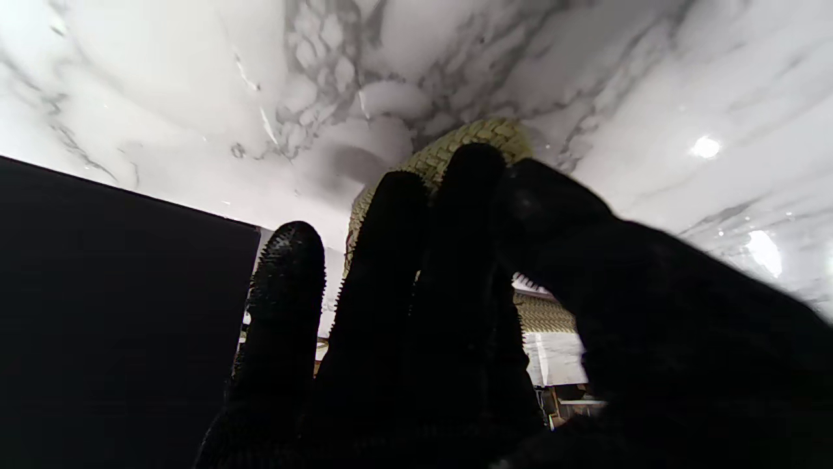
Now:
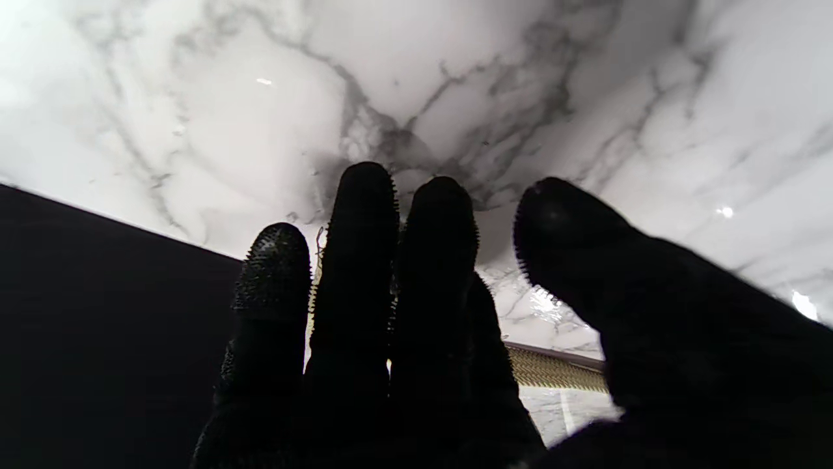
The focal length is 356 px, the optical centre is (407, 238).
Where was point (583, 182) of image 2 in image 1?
[596, 100]
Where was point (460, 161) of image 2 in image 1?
[447, 68]
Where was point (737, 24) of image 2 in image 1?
out of view
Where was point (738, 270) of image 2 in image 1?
[747, 204]
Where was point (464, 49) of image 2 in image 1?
out of view
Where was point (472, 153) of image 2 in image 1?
[462, 55]
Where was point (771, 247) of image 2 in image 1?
[790, 178]
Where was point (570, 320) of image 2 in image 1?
hidden
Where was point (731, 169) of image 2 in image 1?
[775, 78]
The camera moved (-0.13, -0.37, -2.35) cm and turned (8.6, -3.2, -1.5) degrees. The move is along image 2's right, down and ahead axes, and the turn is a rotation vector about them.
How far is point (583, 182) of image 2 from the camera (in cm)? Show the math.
Same point in image 1: (596, 100)
Lens distortion: small
Corrected for the turn = (596, 100) rotated by (-8.6, 3.2, 1.5) degrees = (616, 160)
Disparity in x = 616 - 583 = 33 px
Pixels from centre = 616 - 407 = 209 px
Depth = (focal length * move right - pixels from centre * move ahead) / disparity = (356 * (-0.13) - 209 * (-2.35)) / 33 = (-46.28 - (-491.15)) / 33 = 444.87 / 33 = 13.5 cm
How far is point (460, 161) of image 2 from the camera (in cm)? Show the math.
Same point in image 1: (447, 68)
Lens distortion: small
Corrected for the turn = (447, 68) rotated by (-8.6, 3.2, 1.5) degrees = (468, 130)
Disparity in y = 130 - 161 = -31 px
Pixels from centre = 130 - 238 = -108 px
Depth = (focal length * move down - pixels from centre * move ahead) / disparity = (356 * (-0.37) - (-108) * (-2.35)) / (-31) = (-131.72 - 253.8) / (-31) = -385.52 / (-31) = 12.4 cm
